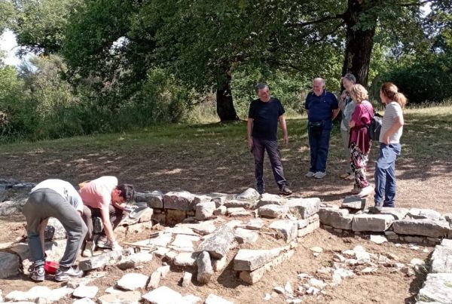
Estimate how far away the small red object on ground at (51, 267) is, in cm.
512.1
